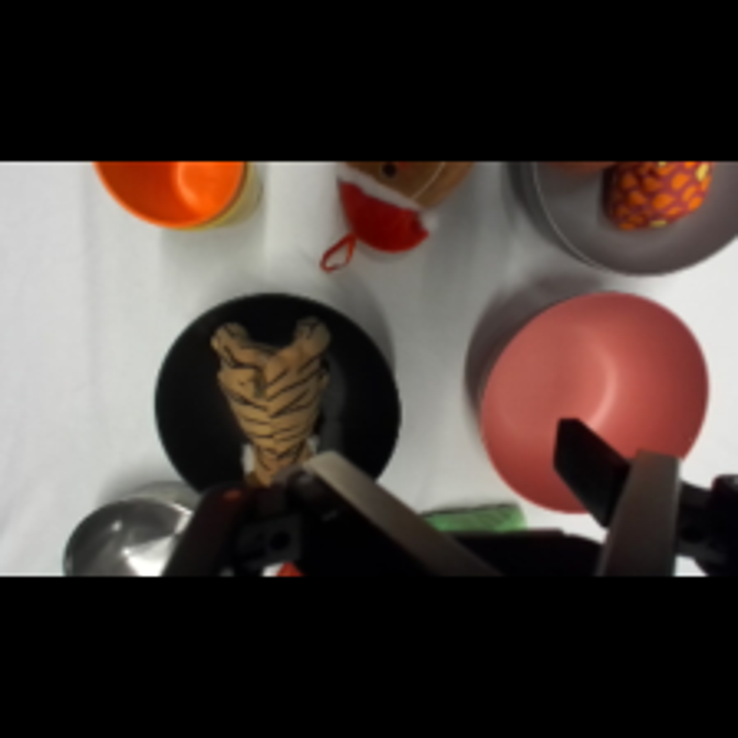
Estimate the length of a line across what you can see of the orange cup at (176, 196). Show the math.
True span ≈ 7.7 cm
Edges: (113, 196), (242, 196)
Apparent span = 242 − 113 = 129 px
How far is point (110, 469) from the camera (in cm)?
35.7
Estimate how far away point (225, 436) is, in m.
0.34
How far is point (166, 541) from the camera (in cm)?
37.1
